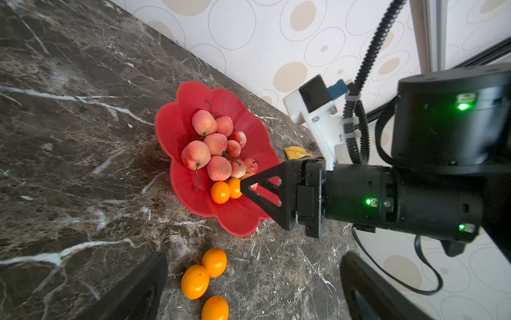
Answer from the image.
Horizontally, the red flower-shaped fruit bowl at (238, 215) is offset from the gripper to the left.
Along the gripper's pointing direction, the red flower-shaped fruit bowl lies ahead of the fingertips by 6 inches.
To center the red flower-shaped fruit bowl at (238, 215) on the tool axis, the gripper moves 1 inch to the left and 5 inches down.
